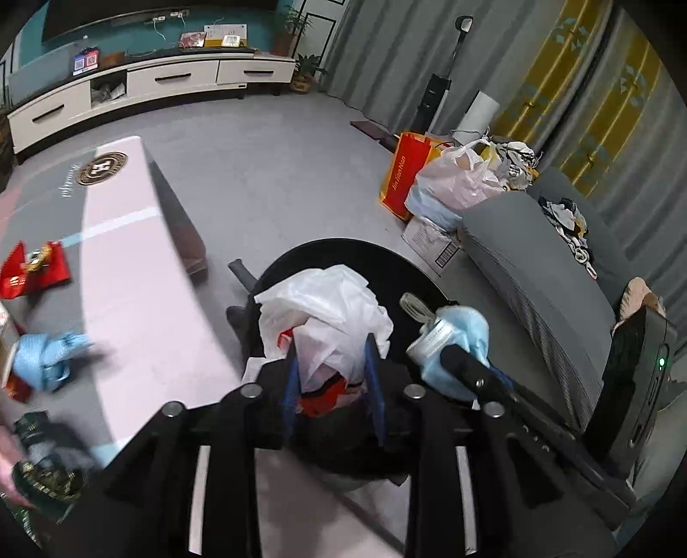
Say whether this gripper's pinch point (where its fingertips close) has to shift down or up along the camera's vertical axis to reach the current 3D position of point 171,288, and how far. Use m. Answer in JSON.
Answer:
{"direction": "up", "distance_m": 0.025}

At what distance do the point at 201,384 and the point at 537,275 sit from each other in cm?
64.8

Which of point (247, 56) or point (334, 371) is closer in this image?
point (334, 371)

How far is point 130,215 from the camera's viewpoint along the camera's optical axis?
0.689 ft

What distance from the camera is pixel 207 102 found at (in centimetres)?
134.5

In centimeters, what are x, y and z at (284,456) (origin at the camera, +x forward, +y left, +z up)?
(14.3, 3.2, -11.9)

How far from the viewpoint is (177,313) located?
6.96 inches

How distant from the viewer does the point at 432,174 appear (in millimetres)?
804

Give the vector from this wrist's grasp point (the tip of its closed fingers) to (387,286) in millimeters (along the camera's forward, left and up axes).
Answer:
(166, -63, 24)

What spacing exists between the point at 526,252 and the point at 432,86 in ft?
4.23

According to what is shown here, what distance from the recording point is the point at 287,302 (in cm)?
12.3

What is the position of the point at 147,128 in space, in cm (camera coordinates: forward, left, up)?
(100.7, 102.1, 81.1)

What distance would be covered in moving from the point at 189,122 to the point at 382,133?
1.34 metres

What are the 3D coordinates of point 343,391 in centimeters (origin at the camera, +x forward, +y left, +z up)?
(11.5, -0.5, -5.4)

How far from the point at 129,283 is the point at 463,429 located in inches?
9.49

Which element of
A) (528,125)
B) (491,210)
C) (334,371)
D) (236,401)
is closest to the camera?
(236,401)

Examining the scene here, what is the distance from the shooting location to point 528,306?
1.518 feet

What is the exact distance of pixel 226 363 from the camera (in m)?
0.17

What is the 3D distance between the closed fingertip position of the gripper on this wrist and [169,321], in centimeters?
13.0

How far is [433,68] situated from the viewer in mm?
1354

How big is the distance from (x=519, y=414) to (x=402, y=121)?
216.0cm

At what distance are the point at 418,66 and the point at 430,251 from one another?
1.56 meters

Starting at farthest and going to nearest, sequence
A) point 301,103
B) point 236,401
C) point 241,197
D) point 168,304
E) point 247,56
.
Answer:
point 301,103 → point 247,56 → point 241,197 → point 168,304 → point 236,401

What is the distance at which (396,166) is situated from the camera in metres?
1.00

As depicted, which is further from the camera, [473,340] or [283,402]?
[473,340]

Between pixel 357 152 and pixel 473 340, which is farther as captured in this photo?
pixel 357 152

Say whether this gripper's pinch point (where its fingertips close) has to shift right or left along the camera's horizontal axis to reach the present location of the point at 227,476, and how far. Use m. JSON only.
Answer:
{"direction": "left", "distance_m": 0.024}
